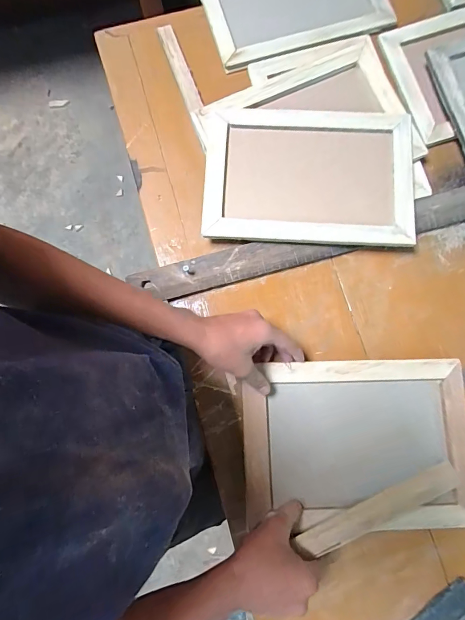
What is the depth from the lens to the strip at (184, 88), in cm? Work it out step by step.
Edge pixels: (158, 27), (206, 150)
Physical size across the line of sight ≈ 21.0 cm
Apparent size = √((206 − 158)² + (150 − 27)²) = 132 px
Focal length ≈ 360 px
Depth = focal length × physical size ÷ apparent size = 360 × 21.0 ÷ 132 = 57.3 cm
